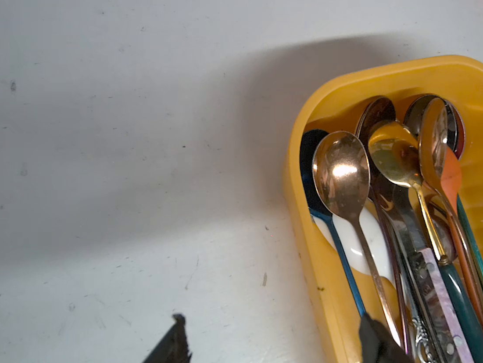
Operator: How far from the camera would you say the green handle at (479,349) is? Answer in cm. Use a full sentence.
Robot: The camera's distance to the green handle comes out to 20.0 centimeters.
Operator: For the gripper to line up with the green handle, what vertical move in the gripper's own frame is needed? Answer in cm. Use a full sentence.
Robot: Looking through the wrist camera, the vertical separation between the gripper's forward line and the green handle is 10.5 centimeters down.
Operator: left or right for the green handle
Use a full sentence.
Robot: Aligning the TCP with the green handle requires a shift to the right.
